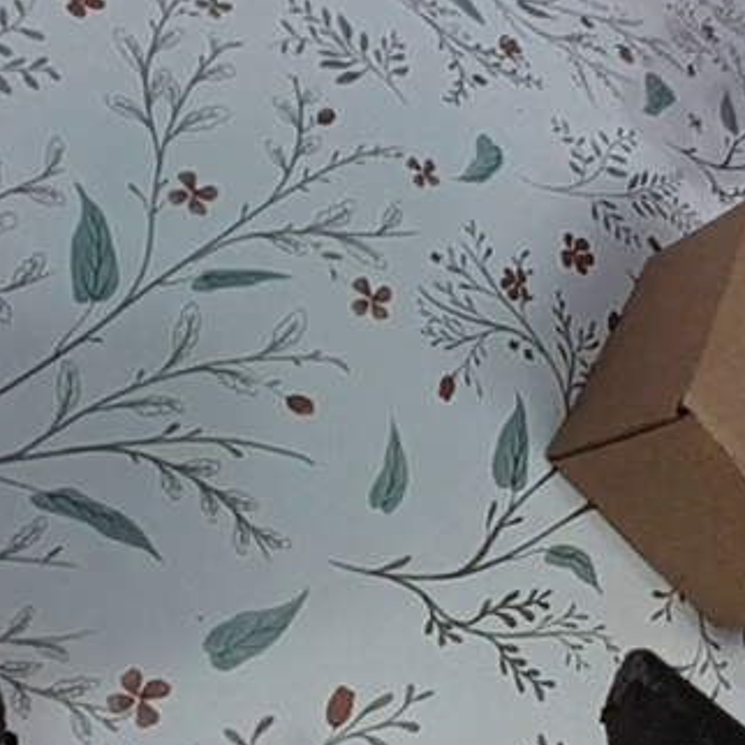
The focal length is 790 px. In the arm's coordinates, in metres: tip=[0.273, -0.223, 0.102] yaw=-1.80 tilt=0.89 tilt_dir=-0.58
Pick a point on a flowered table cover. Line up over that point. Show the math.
Flowered table cover: at (128, 179)
Spot straight below the gripper: (145, 656)
Gap right in the picture ~ -0.013 m
Gap up in the picture ~ 0.130 m
Picture right, in the arm's axes = (cos(yaw), sin(yaw)) = (cos(-1.80), sin(-1.80)) = (-0.227, -0.974)
Picture up, in the arm's axes = (-sin(yaw), cos(yaw)) = (0.974, -0.227)
Move = gap right * picture right + gap up * picture up = -0.013 * (-0.227, -0.974) + 0.130 * (0.974, -0.227) = (0.130, -0.017) m
Target = tip + move = (0.273, -0.223) + (0.130, -0.017) = (0.403, -0.240) m
Distance to move = sqrt(0.130**2 + (-0.017)**2) = 0.131 m
Lined up before the move (within 0.02 m)? 0.131 >= 0.02, so no
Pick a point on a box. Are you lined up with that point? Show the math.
Box: at (743, 438)
Spot straight below the gripper: (145, 656)
Gap right in the picture ~ 0.154 m
Gap up in the picture ~ 0.053 m
Picture right, in the arm's axes = (cos(yaw), sin(yaw)) = (cos(-1.80), sin(-1.80)) = (-0.227, -0.974)
Picture up, in the arm's axes = (-sin(yaw), cos(yaw)) = (0.974, -0.227)
Move = gap right * picture right + gap up * picture up = 0.154 * (-0.227, -0.974) + 0.053 * (0.974, -0.227) = (0.017, -0.162) m
Target = tip + move = (0.273, -0.223) + (0.017, -0.162) = (0.290, -0.385) m
Distance to move = sqrt(0.017**2 + (-0.162)**2) = 0.163 m
Lined up (within 0.02 m)? 0.163 >= 0.02, so no
